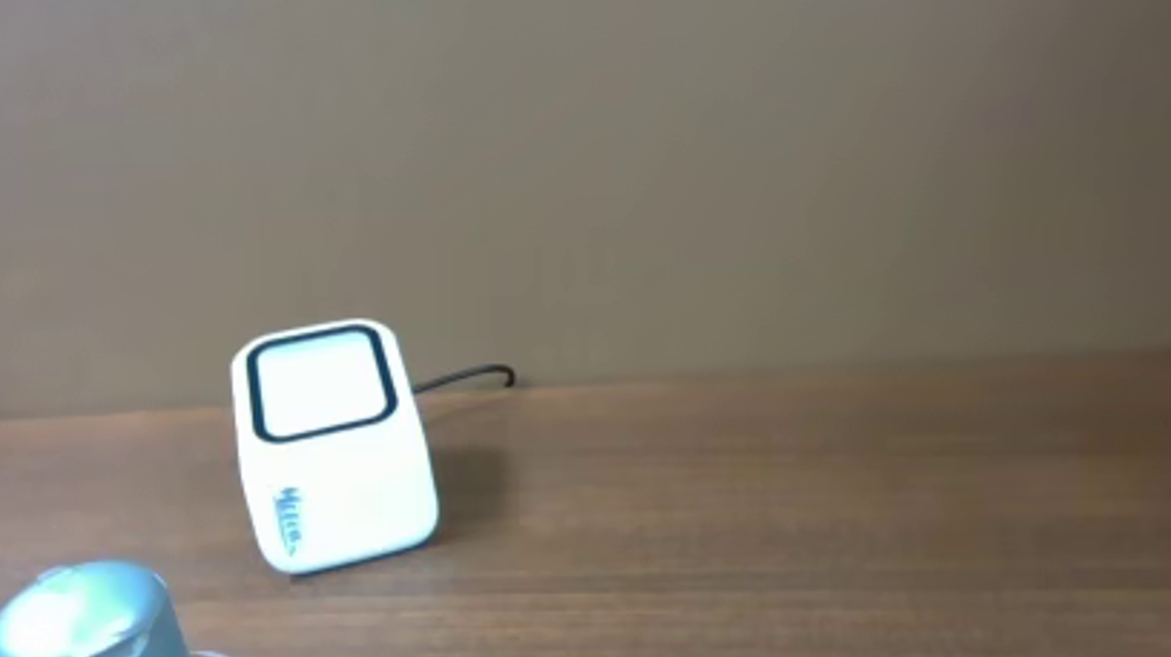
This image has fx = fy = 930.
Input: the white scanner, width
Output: around 8.9 centimetres
